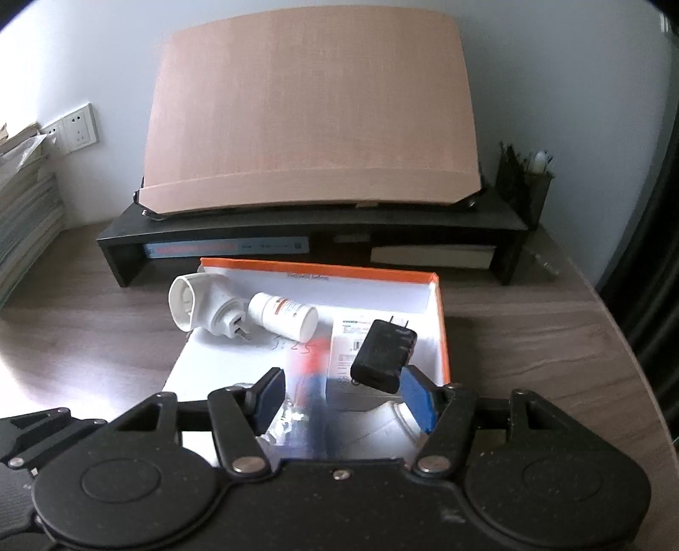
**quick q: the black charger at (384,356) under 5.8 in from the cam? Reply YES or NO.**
NO

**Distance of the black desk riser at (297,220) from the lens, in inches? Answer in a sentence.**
The range from the camera to the black desk riser at (297,220) is 11.2 in.

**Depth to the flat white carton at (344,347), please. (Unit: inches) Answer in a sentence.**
The flat white carton at (344,347) has a depth from the camera of 9.3 in.

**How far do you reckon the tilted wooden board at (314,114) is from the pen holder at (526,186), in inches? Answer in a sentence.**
A string stretched from the tilted wooden board at (314,114) to the pen holder at (526,186) would measure 12.0 in.

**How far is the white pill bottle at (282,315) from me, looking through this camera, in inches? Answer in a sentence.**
The z-distance from the camera to the white pill bottle at (282,315) is 10.0 in.

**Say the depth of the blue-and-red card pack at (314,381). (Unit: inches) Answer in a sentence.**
The scene depth at the blue-and-red card pack at (314,381) is 9.3 in.

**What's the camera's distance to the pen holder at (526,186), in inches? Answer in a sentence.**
In this image, the depth of the pen holder at (526,186) is roughly 14.7 in.

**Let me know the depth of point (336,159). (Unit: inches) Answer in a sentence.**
The range from the camera to point (336,159) is 11.7 in.

